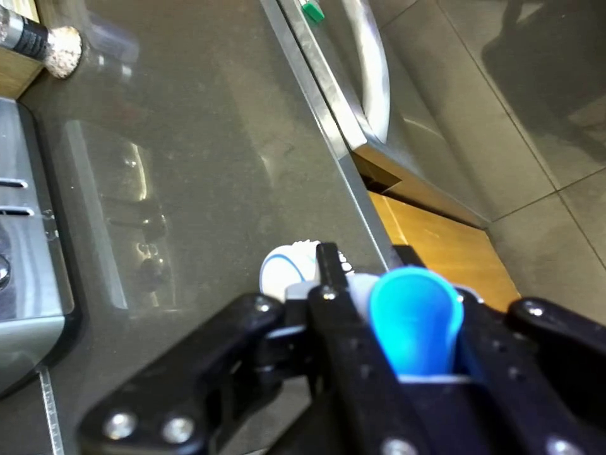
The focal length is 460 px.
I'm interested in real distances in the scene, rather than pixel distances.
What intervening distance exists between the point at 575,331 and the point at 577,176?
3.532 feet

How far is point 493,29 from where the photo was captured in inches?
44.99

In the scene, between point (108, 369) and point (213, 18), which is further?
point (108, 369)

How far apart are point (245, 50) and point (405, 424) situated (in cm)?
37.7

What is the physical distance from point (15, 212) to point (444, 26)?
110.5 cm

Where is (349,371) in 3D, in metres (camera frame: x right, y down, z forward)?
(0.009, 0.028, 0.089)

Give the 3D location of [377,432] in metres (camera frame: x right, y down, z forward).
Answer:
(0.011, 0.032, 0.072)

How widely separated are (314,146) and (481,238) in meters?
0.699

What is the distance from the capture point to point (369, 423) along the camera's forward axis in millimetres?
74

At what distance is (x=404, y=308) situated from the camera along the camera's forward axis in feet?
0.420

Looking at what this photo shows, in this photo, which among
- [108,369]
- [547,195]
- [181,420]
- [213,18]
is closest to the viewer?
[181,420]

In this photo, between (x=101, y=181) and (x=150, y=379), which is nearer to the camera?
(x=150, y=379)

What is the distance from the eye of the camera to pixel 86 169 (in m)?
0.501

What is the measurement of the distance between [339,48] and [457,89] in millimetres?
812

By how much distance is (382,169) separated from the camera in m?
0.448

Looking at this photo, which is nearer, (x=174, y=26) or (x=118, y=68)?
(x=174, y=26)

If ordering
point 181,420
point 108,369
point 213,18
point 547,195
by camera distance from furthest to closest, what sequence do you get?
point 547,195 → point 108,369 → point 213,18 → point 181,420

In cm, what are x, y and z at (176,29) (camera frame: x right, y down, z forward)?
(-12.2, -19.1, 44.3)

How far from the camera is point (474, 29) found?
1.164m

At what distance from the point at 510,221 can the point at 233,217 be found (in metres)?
0.885

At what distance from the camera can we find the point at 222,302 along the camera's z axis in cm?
38.9

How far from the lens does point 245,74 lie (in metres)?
0.394

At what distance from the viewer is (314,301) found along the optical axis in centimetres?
12.5
